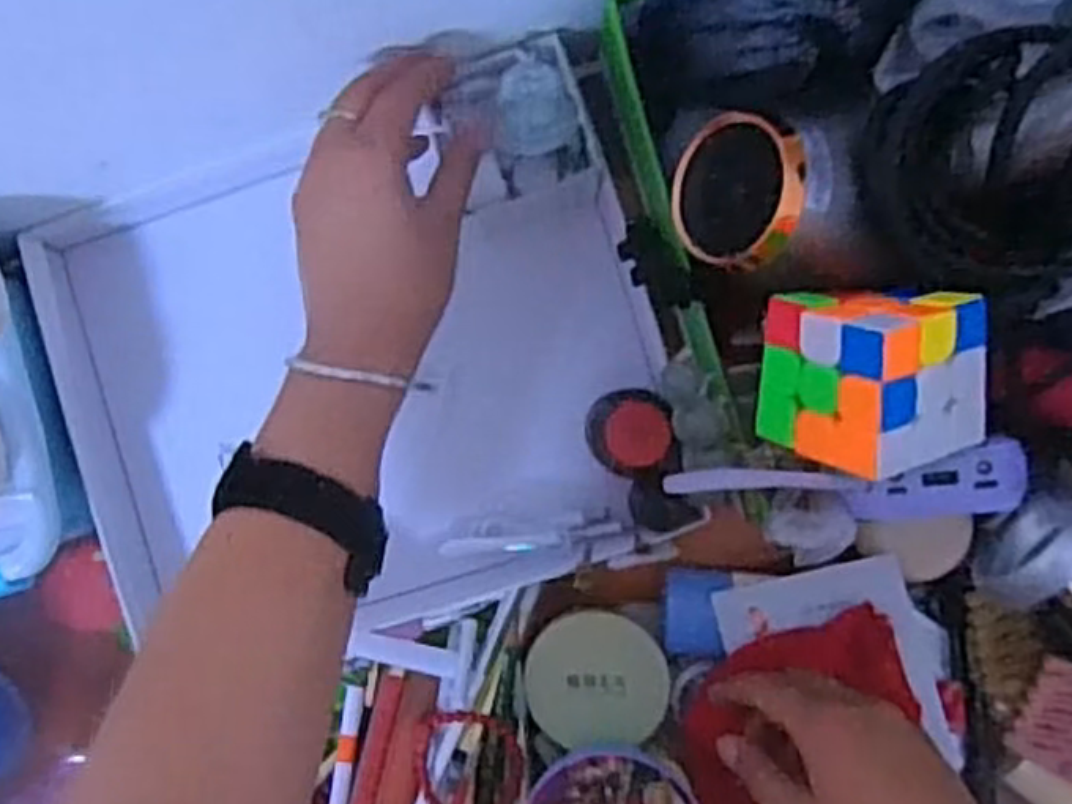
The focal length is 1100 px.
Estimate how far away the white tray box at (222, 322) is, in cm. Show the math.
Edge pixels: (79, 467), (649, 301)
Actual size ≈ 30.9 cm
Size in pixels = √((649 − 79)² + (467 − 301)²) = 594 px
Depth = focal length × actual size ÷ size in pixels = 1100 × 30.9 ÷ 594 = 57.2 cm
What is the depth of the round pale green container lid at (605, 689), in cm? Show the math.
Edge pixels: (521, 680), (672, 680)
Actual size ≈ 7.7 cm
Size in pixels = 672 − 521 = 151 px
Depth = focal length × actual size ÷ size in pixels = 1100 × 7.7 ÷ 151 = 56.1 cm
